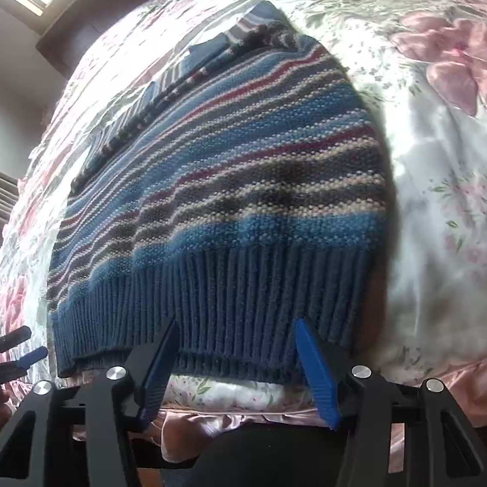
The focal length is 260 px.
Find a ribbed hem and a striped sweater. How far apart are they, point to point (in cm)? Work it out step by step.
Ribbed hem: at (235, 303), depth ≈ 17.1 cm
Striped sweater: at (228, 208), depth ≈ 19.0 cm
Difference across the image ≈ 6.6 cm
Depth difference = 19.0 - 17.1 = 1.9 cm
Distance = sqrt(difference across the image^2 + depth difference^2) = sqrt(6.6^2 + 1.9^2) = 6.9 cm
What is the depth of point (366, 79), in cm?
15.8
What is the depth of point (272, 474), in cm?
11.5
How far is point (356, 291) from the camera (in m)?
0.130
